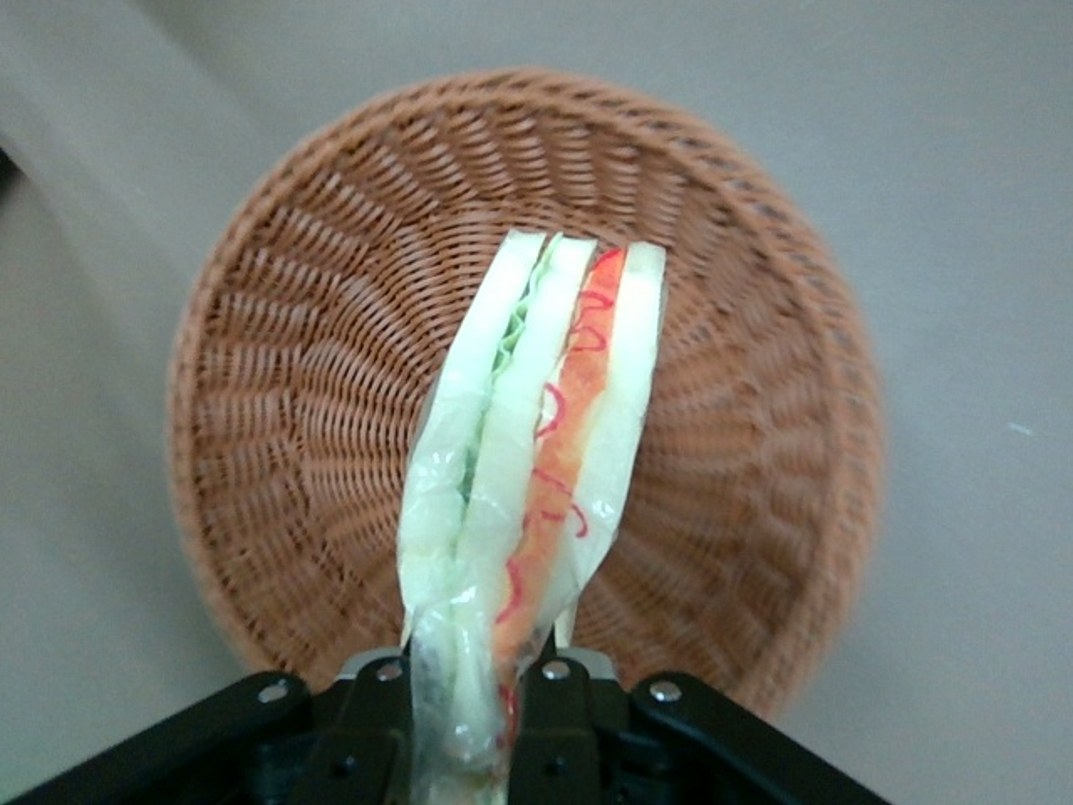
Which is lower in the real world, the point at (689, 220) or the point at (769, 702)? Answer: point at (689, 220)
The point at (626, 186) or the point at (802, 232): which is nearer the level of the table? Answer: point at (626, 186)
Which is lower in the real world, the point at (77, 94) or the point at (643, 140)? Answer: point at (77, 94)
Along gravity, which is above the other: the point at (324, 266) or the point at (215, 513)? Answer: point at (215, 513)
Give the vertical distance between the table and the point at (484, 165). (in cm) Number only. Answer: 2.7
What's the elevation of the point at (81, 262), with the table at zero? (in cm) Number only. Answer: 0.0
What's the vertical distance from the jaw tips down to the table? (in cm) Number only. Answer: 14.3
